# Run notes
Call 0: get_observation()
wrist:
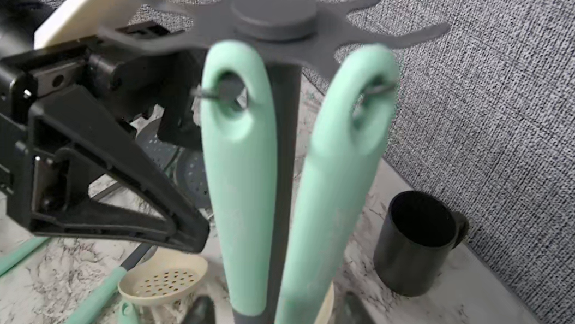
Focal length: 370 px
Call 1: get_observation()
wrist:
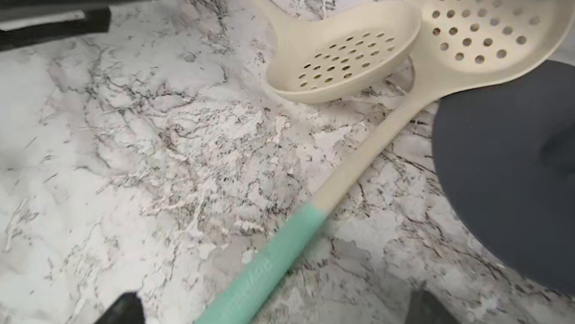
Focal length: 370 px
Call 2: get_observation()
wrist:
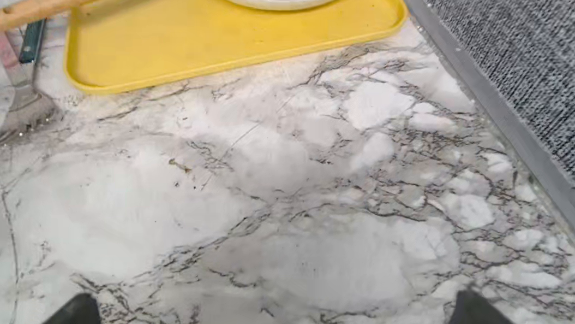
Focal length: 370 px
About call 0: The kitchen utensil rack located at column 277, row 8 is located 3.2 inches from the end effector's fingertips.
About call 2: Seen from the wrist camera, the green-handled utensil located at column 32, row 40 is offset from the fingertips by 8.6 inches left.
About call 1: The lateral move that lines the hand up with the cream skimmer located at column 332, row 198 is 1.2 inches right.
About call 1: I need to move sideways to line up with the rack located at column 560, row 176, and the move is 6.5 inches right.
